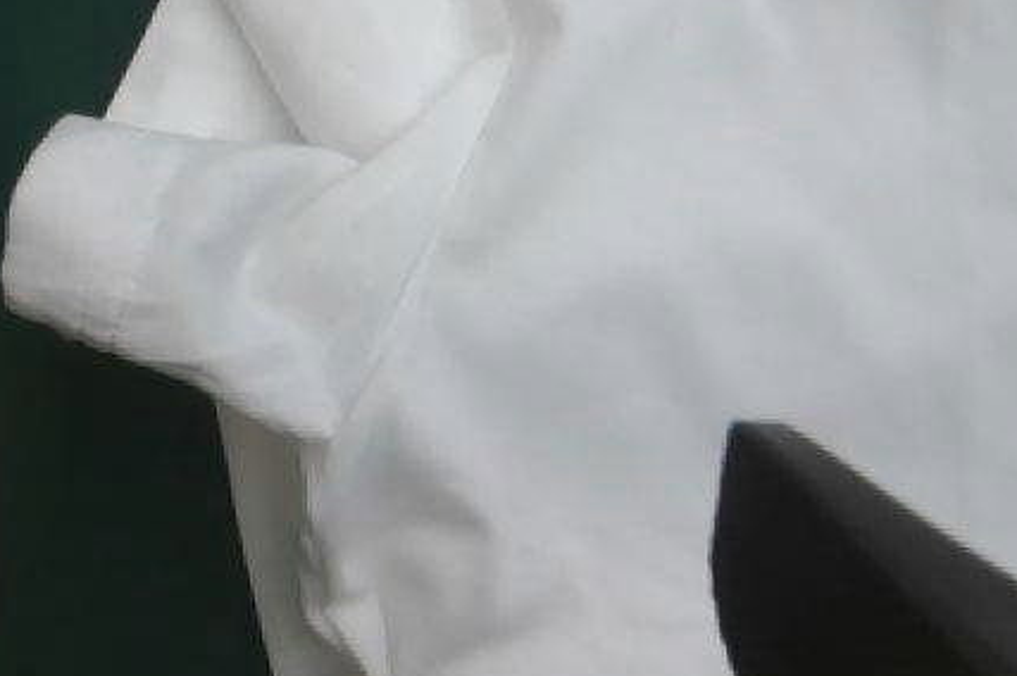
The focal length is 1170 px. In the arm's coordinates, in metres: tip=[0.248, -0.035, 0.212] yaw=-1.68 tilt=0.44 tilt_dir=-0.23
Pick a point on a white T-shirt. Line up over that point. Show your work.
White T-shirt: pixel (627, 74)
Spot straight below the gripper: (329, 407)
Error right in the picture ≈ 0.069 m
Error up in the picture ≈ 0.068 m
Picture right, in the arm's axes = (cos(yaw), sin(yaw)) = (cos(-1.68), sin(-1.68)) = (-0.109, -0.994)
Picture up, in the arm's axes = (-sin(yaw), cos(yaw)) = (0.994, -0.109)
Move = error right × picture right + error up × picture up = 0.069 × (-0.109, -0.994) + 0.068 × (0.994, -0.109) = (0.060, -0.076) m
Goal = tip + move = (0.248, -0.035) + (0.060, -0.076) = (0.308, -0.111) m
Length of the move = √(0.060² + (-0.076)²) = 0.097 m
Lined up already (within 0.02 m)? 0.097 ≥ 0.02, so no
